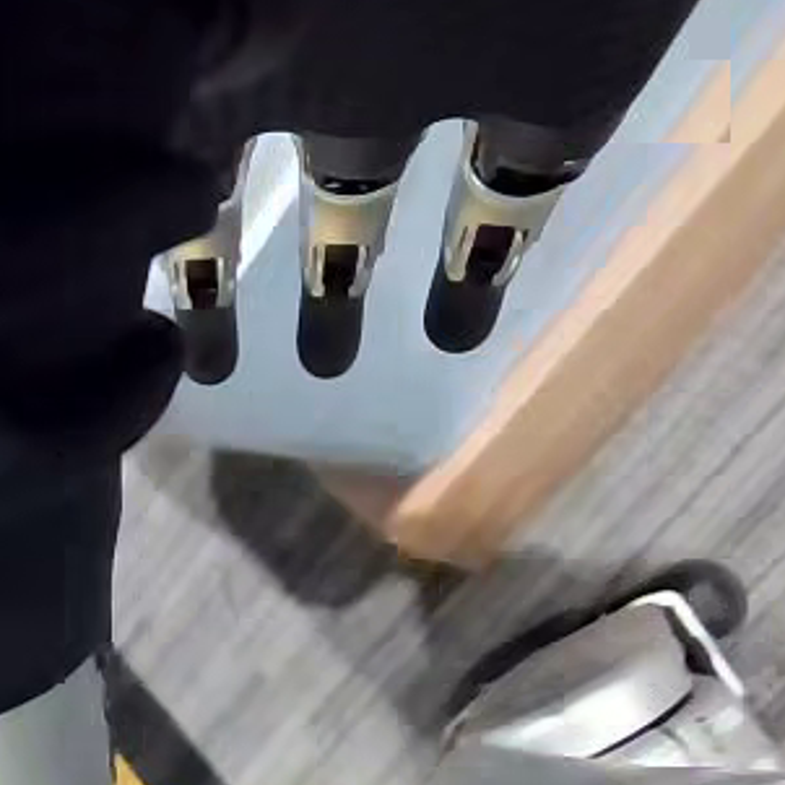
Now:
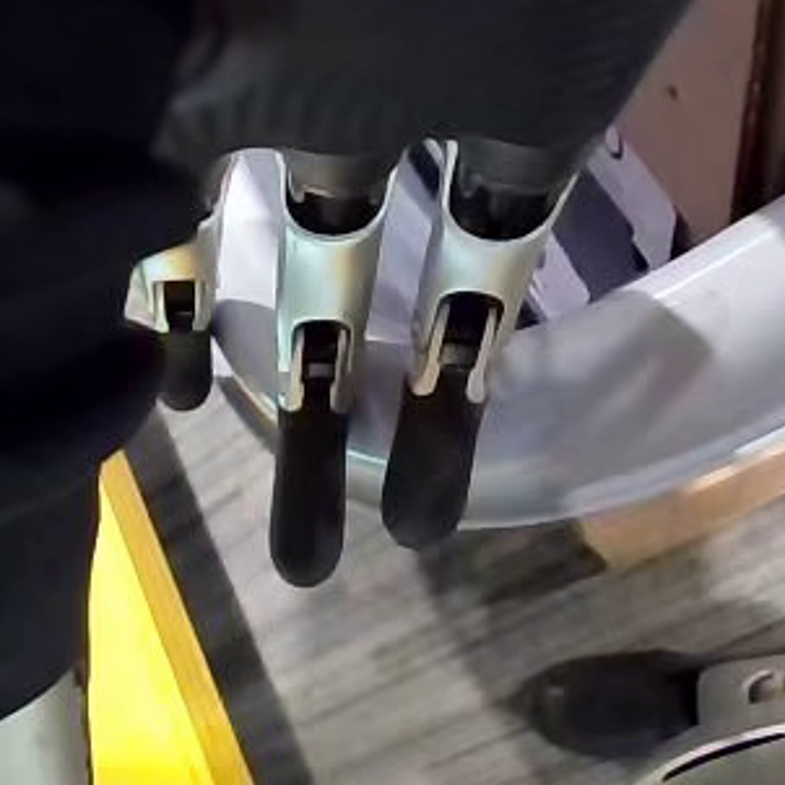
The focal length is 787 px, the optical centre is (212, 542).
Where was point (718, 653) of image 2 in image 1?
[594, 608]
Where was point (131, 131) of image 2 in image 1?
on the gripper
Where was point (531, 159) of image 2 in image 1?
on the gripper
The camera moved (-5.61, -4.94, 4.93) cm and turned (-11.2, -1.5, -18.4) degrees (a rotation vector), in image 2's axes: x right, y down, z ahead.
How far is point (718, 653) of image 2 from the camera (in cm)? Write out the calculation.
Same point in image 1: (594, 608)
Lens distortion: small
With the camera's turn undone = (594, 608) rotated by (11.2, 1.5, 18.4) degrees = (598, 577)
Disparity in x = 598 - 718 = -120 px
Pixels from centre = 598 - 212 = 386 px
Depth = (focal length × move right - pixels from centre × move ahead) / disparity = (787 × (-5.61) - 386 × 4.93) / (-120) = (-4415.07 - 1902.98) / (-120) = -6318.05 / (-120) = 52.7 cm
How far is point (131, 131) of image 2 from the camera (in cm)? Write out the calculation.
Same point in image 1: it moves with the camera, so can't triangulate
Depth by eye ≈ 5.1 cm
